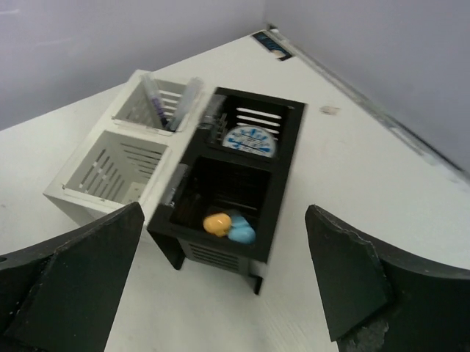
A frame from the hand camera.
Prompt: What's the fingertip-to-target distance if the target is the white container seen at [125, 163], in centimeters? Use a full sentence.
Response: The straight-line distance between the gripper tips and the white container seen at [125, 163] is 24.1 cm.

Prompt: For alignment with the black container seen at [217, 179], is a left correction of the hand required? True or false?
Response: True.

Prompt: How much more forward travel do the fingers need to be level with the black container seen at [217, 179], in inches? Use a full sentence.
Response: The forward offset of the black container seen at [217, 179] from the gripper's fingertips along the approach axis is 4.5 in.

